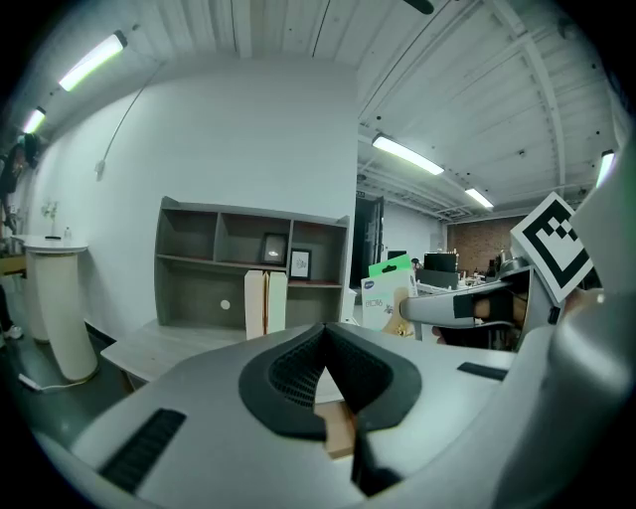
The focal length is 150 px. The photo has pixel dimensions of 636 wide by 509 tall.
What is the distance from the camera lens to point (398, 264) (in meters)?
0.19

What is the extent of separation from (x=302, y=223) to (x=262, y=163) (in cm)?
39.4

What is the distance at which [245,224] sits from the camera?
0.68 meters

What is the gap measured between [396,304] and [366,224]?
4.00m

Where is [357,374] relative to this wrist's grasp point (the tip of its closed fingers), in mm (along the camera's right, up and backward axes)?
(13, -18, 39)

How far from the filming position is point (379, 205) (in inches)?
132.59

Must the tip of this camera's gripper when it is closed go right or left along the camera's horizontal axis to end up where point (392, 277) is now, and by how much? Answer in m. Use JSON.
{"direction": "right", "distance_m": 0.084}

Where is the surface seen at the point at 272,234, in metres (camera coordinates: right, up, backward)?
(-0.229, 0.081, -0.703)

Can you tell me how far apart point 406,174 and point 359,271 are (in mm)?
2659

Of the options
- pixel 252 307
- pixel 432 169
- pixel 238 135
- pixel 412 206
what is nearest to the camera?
pixel 252 307

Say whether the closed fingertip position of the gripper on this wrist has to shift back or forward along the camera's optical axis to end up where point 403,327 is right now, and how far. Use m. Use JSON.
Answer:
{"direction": "forward", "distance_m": 0.038}

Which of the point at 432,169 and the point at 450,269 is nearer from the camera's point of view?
the point at 432,169

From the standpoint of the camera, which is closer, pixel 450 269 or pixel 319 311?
pixel 319 311

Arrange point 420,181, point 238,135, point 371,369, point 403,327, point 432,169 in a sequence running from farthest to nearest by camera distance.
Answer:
point 420,181
point 432,169
point 238,135
point 403,327
point 371,369

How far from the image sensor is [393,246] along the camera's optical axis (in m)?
3.71

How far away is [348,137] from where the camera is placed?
807 millimetres

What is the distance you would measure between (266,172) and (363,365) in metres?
0.83

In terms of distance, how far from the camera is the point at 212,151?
60.7cm

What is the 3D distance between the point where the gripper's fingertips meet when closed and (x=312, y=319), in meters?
0.73

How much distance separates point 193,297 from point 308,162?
3.056ft

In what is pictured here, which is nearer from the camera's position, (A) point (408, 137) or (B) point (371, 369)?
(B) point (371, 369)

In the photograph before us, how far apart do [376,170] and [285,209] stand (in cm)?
248.3

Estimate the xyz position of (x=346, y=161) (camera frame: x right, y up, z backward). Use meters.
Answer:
(0.154, 0.530, -0.805)

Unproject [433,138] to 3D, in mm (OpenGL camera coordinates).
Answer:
(1611, 1596, -1520)

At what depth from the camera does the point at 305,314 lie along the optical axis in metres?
0.75

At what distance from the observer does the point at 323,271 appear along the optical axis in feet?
2.54

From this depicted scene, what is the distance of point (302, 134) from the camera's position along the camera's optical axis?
0.73 meters
